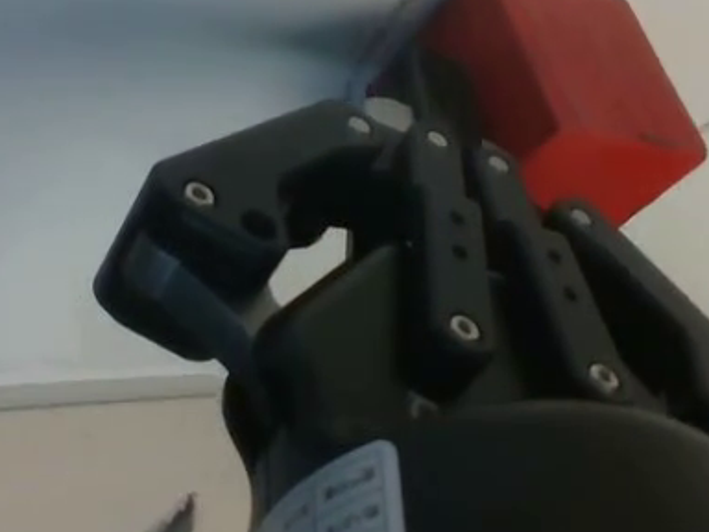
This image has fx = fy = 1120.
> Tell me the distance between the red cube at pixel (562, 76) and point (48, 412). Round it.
0.27 m
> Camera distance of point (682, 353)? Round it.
0.17 m
